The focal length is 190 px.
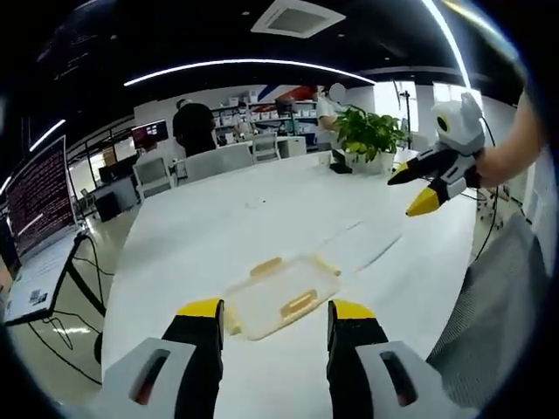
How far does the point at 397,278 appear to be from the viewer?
10.22 inches

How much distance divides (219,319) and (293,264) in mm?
264

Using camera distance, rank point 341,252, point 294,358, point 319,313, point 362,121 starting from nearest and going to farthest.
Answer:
1. point 294,358
2. point 319,313
3. point 341,252
4. point 362,121

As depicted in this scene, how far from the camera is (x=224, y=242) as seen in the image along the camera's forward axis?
0.428 m

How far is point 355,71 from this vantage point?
13.842 feet

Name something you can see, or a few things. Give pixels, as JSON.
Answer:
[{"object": "clear container", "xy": [281, 297]}]

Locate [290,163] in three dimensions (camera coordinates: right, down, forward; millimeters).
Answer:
(85, -321, 1102)

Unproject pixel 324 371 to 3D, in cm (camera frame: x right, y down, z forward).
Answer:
(5.7, 18.5, 15.6)

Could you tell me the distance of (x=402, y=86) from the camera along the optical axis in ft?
11.592

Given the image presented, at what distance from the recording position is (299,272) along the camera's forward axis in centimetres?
31.7

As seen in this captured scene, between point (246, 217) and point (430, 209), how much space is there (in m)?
0.451

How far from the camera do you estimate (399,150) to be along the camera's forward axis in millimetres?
1411

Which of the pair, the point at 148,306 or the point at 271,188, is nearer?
the point at 148,306

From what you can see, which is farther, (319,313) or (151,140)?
(151,140)

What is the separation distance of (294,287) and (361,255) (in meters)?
0.150

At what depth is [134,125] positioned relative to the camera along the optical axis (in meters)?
3.740

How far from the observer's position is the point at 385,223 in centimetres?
41.3

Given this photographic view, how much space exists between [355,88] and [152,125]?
257.79 inches
